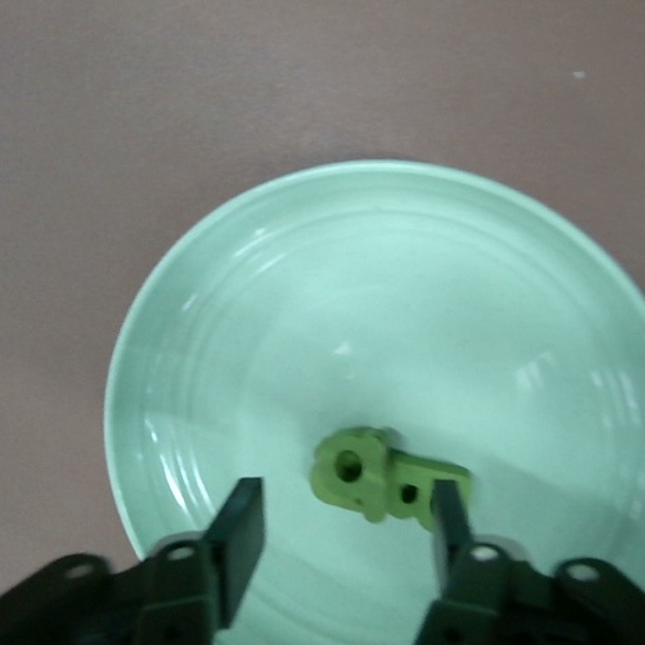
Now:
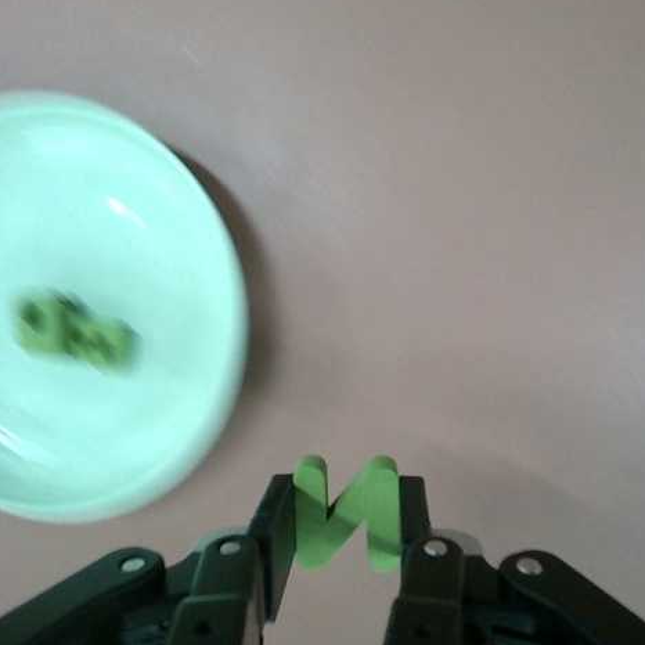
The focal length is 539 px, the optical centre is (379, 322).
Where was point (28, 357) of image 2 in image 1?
[331, 516]
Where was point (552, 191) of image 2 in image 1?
out of view
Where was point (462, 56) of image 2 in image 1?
out of view
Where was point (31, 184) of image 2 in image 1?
[339, 284]
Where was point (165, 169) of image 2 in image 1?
[572, 277]
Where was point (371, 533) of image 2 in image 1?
moved
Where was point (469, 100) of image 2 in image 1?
out of view
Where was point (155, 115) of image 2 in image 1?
[530, 183]
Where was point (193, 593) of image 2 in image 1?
on the gripper
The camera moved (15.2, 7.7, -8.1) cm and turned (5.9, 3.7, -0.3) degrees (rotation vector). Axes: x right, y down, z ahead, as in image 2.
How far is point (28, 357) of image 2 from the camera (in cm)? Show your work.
Match in image 1: (331, 516)
Lens distortion: small
Corrected for the turn = (331, 516) rotated by (-5.9, -3.7, 0.3) degrees = (291, 583)
Disparity in x = 291 - 28 = 263 px
Pixels from centre = 291 - 379 = -88 px
Depth = (focal length · move right - pixels from centre · move ahead) / disparity = (539 · 15.2 - (-88) · (-8.1)) / 263 = (8192.8 - 712.8) / 263 = 7480 / 263 = 28.4 cm
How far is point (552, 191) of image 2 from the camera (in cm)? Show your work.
Match in image 1: out of view, so can't triangulate
Estimated depth ≈ 25.0 cm
